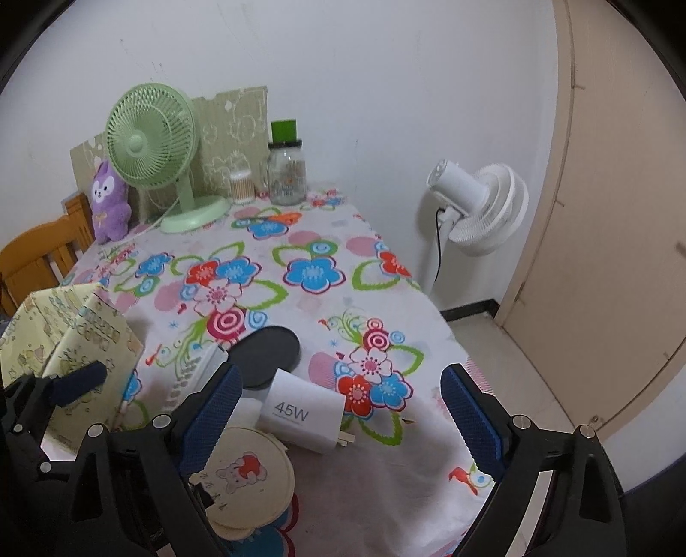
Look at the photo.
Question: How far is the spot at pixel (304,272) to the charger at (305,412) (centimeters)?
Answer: About 21.2 cm.

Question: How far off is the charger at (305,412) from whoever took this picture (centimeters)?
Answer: About 16.5 cm.

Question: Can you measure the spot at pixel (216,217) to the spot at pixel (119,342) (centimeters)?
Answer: About 36.6 cm.

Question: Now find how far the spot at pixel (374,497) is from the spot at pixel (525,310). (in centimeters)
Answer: About 124.9 cm.

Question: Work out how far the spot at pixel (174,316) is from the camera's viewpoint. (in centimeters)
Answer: About 27.6 cm.

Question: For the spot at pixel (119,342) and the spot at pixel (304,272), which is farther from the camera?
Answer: The spot at pixel (304,272).

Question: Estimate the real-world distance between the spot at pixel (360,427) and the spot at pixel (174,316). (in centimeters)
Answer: About 24.8 cm.

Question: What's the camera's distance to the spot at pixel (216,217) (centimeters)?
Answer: About 49.8 cm.

